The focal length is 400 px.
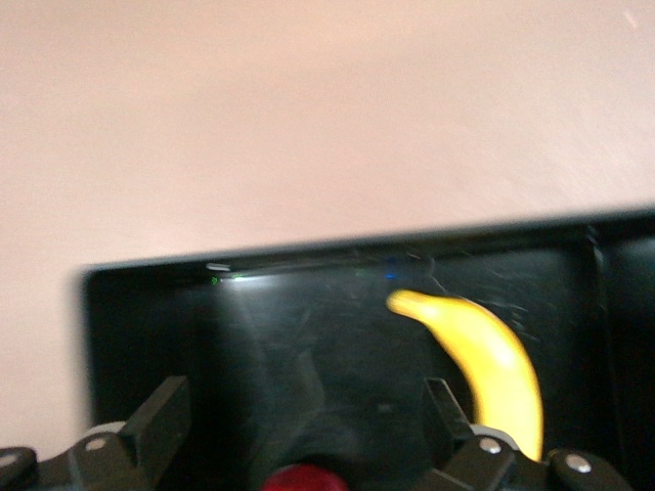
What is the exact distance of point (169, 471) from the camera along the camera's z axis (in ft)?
0.848

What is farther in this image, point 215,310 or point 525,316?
point 215,310

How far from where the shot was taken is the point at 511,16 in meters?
0.275

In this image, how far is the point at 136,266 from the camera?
0.217 metres

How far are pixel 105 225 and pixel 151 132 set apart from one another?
0.086 m

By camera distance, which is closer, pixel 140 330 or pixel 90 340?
pixel 90 340

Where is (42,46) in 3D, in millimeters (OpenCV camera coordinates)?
(-247, -174, 337)

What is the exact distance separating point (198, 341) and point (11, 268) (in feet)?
0.612

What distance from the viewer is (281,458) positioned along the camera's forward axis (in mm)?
295

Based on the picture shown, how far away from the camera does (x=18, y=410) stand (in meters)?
0.339

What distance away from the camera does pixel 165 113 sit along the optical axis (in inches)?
12.49

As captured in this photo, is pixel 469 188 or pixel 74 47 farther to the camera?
pixel 74 47

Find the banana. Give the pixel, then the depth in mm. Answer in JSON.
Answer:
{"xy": [484, 355], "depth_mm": 250}

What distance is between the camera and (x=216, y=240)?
308 mm

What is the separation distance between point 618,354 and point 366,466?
186mm

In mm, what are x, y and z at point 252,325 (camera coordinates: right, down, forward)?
(-59, 57, 299)

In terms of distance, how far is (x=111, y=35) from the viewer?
0.326 m

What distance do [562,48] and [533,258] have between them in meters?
0.145
